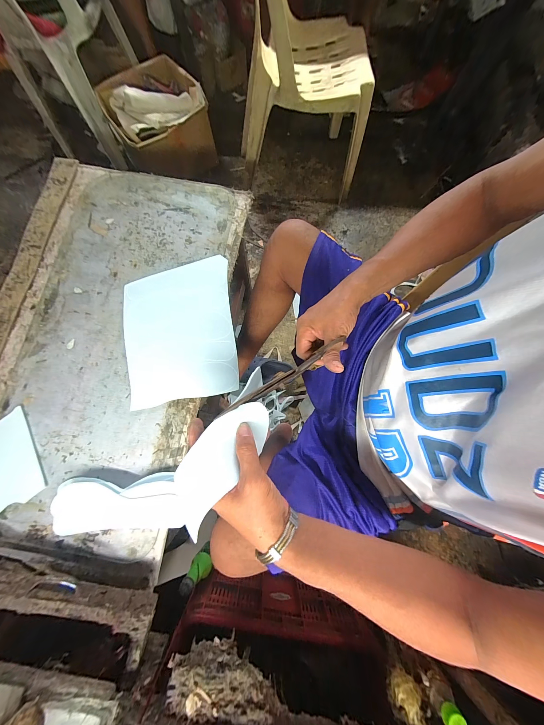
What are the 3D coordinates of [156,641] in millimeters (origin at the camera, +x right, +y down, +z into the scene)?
(-209, 506, 434)

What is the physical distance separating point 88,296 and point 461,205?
2.389ft

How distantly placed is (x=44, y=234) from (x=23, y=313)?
20.8 cm

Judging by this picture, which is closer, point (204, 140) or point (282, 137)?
point (204, 140)

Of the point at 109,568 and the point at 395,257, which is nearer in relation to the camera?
the point at 395,257

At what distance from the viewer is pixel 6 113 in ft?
3.92

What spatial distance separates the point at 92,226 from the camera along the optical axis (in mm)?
597

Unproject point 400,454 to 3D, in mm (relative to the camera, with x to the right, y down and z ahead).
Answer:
(188, 134, 352)

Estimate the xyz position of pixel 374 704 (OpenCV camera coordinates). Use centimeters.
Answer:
(23.7, 79.1, 55.5)

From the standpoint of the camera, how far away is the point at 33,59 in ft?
3.30

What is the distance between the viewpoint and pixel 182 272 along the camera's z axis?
571 millimetres

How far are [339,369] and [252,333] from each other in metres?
0.40

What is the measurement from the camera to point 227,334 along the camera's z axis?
0.56 meters

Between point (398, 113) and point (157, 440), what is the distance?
184.2 cm

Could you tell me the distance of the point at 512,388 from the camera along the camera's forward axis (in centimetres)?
22.1

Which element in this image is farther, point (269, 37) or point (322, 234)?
point (269, 37)

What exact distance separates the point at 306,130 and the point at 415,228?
1.20 meters

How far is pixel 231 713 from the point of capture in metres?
0.35

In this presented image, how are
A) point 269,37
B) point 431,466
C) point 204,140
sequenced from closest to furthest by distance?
point 431,466 → point 269,37 → point 204,140

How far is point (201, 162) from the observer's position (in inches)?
43.22

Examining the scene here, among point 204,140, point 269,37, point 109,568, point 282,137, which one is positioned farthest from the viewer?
point 282,137

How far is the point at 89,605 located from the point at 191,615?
0.33m

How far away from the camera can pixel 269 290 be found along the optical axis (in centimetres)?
60.1
